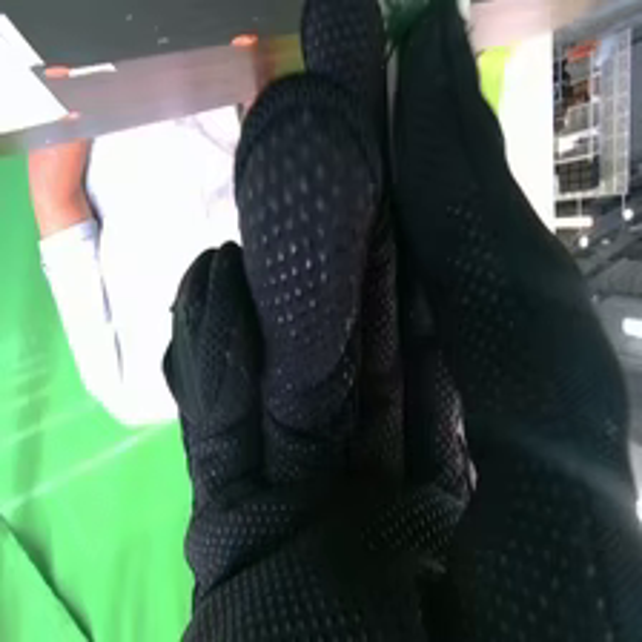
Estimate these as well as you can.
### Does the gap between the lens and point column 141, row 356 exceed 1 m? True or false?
False.

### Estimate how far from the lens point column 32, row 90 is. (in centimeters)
About 20.3 cm.

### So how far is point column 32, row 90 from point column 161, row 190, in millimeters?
About 454 mm.

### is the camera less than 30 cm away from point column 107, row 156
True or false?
False.

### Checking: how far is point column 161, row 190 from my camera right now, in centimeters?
About 63.2 cm.

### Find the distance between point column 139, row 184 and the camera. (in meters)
About 0.621 m.

